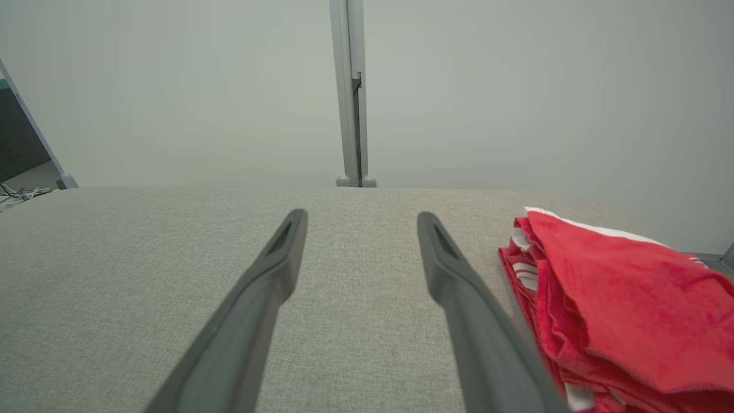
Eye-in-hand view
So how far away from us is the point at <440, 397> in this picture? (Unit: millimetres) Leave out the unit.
188
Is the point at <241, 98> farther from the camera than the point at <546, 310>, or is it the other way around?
point at <241, 98>
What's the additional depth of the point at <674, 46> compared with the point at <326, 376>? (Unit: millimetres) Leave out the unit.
298
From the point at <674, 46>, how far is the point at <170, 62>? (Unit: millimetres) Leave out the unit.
1088
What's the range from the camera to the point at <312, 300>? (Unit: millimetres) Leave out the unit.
256
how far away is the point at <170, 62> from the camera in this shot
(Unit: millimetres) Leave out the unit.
673
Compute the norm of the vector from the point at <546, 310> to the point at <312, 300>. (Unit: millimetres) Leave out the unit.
184
